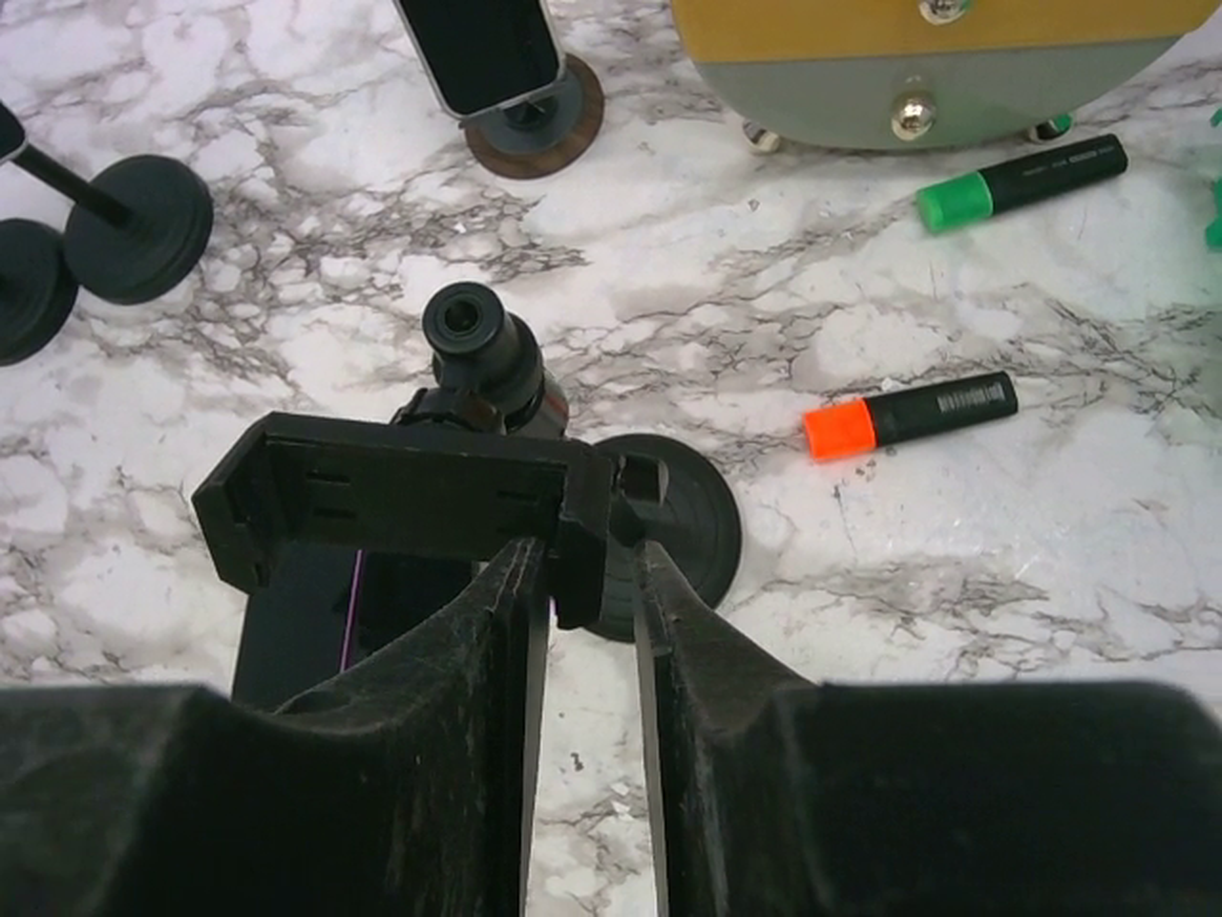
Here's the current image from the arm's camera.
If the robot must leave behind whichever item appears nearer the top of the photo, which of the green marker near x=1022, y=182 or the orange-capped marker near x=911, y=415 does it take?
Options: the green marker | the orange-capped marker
the orange-capped marker
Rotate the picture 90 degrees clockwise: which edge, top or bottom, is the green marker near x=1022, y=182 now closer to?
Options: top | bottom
bottom
